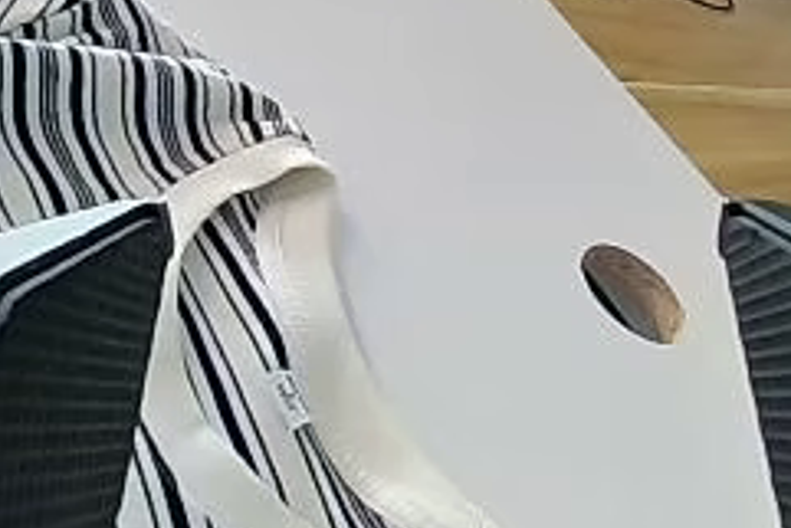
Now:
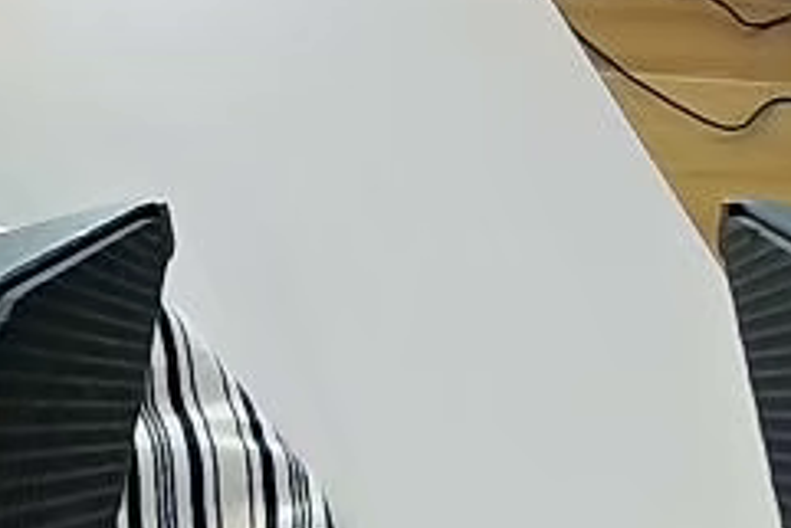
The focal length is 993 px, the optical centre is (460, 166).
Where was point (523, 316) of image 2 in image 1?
[476, 85]
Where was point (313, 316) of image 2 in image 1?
[318, 64]
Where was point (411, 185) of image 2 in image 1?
out of view
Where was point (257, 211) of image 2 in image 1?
out of view
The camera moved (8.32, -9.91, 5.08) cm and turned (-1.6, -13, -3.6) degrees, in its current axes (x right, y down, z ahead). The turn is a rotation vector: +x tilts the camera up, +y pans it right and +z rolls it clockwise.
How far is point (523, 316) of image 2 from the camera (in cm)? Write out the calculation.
Same point in image 1: (476, 85)
Lens distortion: small
Without the rotation = (476, 85) rotated by (1.6, 13, 3.6) degrees = (713, 62)
Parallax in y = 62 - 316 = -254 px
Pixels from centre = 62 - 166 = -104 px
Depth = (focal length * move down - pixels from centre * move ahead) / parallax = (993 * (-9.91) - (-104) * 5.08) / (-254) = (-9840.63 - (-528.32)) / (-254) = -9312.31 / (-254) = 36.7 cm
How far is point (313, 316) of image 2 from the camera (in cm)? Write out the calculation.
Same point in image 1: (318, 64)
Lens distortion: small
Without the rotation = (318, 64) rotated by (1.6, 13, 3.6) degrees = (552, 35)
Parallax in y = 35 - 316 = -281 px
Pixels from centre = 35 - 166 = -131 px
Depth = (focal length * move down - pixels from centre * move ahead) / parallax = (993 * (-9.91) - (-131) * 5.08) / (-281) = (-9840.63 - (-665.48)) / (-281) = -9175.15 / (-281) = 32.7 cm
